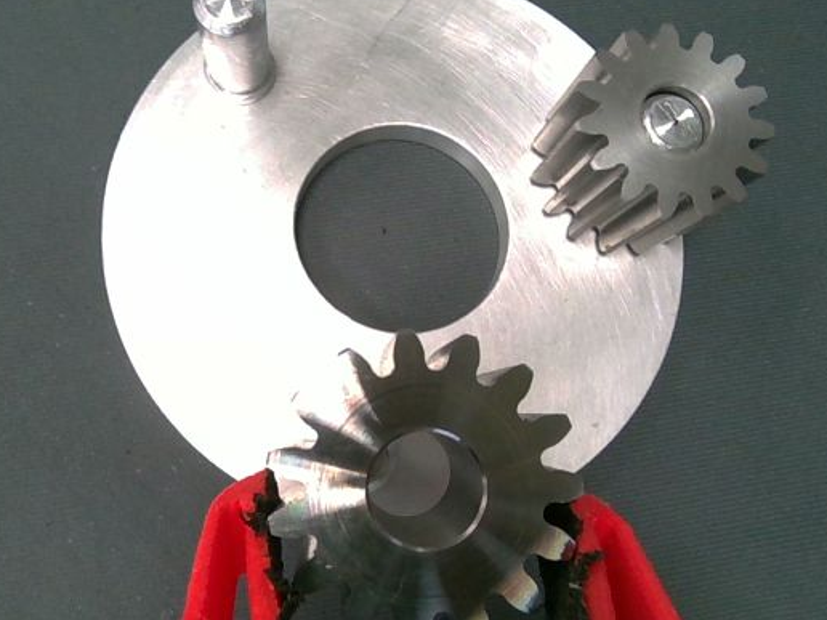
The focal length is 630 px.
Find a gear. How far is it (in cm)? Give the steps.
Position in the image: (422, 532)
Edge pixels: (339, 372), (519, 608)
Apparent size = sqrt((519 - 339)**2 + (608 - 372)**2) = 297 px
True size ~ 3.9 cm
Depth = focal length * true size / apparent size = 630 * 3.9 / 297 = 8.3 cm
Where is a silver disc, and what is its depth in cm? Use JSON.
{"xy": [390, 52], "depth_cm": 14.4}
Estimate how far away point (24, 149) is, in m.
0.143
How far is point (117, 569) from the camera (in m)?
0.133
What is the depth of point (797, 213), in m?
0.158
